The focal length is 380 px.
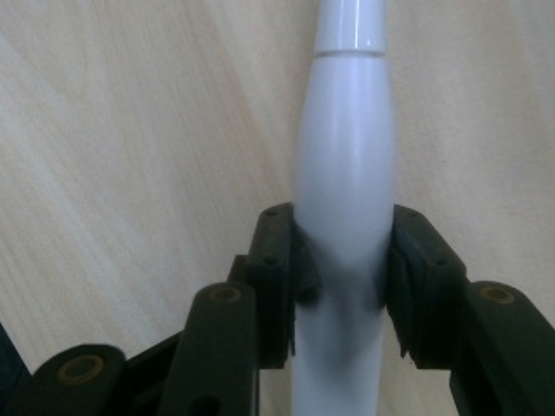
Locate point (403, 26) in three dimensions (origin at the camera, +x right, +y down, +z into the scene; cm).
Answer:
(3.8, -5.5, 11.1)

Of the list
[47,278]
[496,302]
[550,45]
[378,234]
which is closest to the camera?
[496,302]

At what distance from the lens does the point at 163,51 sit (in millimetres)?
119

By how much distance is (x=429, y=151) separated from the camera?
0.117 meters

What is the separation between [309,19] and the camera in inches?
4.45

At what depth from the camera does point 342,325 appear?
0.086 m

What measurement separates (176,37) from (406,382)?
140 millimetres

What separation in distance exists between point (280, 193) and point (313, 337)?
0.050m

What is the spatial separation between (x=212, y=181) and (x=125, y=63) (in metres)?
0.045

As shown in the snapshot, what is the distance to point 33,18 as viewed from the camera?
0.121 meters

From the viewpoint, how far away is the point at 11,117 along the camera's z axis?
0.417ft

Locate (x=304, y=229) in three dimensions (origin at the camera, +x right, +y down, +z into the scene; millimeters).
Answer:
(6, 5, 87)

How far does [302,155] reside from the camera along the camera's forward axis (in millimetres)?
85

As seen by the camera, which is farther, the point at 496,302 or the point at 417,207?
the point at 417,207

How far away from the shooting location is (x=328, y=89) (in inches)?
3.13

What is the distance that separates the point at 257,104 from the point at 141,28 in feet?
0.138

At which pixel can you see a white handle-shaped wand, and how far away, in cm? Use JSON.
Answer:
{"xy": [344, 156], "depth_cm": 7.9}

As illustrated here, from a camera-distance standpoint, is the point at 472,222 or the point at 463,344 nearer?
the point at 463,344
